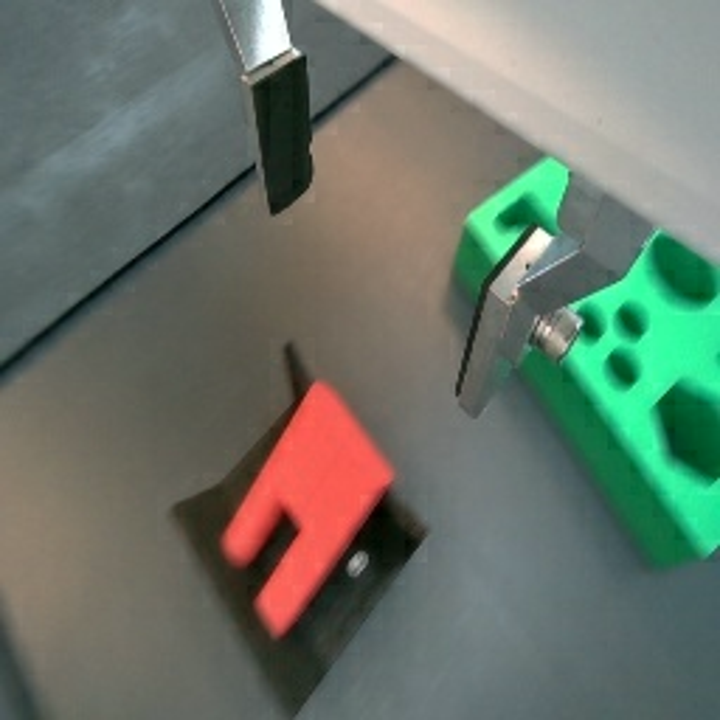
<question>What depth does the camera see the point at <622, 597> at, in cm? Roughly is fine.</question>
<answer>approximately 30 centimetres</answer>
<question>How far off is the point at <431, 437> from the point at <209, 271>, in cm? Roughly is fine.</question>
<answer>approximately 21 centimetres</answer>
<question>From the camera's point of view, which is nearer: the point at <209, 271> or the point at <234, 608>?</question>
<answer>the point at <234, 608></answer>
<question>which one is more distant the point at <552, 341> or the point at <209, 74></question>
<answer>the point at <209, 74></answer>
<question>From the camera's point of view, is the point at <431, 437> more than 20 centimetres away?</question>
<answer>yep</answer>
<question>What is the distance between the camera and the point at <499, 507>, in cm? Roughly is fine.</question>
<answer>approximately 32 centimetres</answer>
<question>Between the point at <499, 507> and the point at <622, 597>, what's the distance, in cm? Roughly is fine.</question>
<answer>approximately 9 centimetres</answer>
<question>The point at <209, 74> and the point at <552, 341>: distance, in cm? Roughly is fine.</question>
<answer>approximately 38 centimetres</answer>
